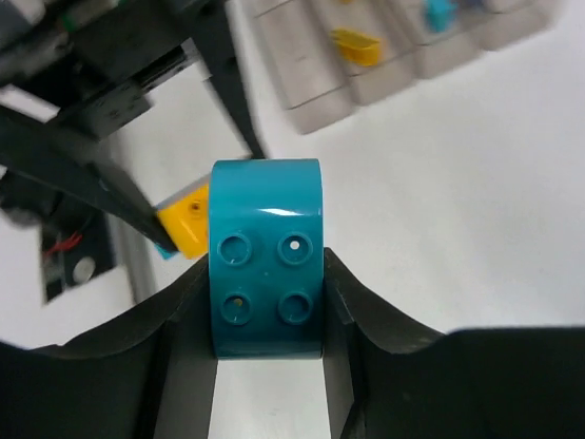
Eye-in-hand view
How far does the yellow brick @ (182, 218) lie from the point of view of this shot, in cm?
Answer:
22.4 cm
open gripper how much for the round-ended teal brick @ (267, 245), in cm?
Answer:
3.2 cm
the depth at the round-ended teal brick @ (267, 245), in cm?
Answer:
11.6 cm
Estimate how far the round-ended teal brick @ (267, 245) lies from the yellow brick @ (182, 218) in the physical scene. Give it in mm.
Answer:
119 mm
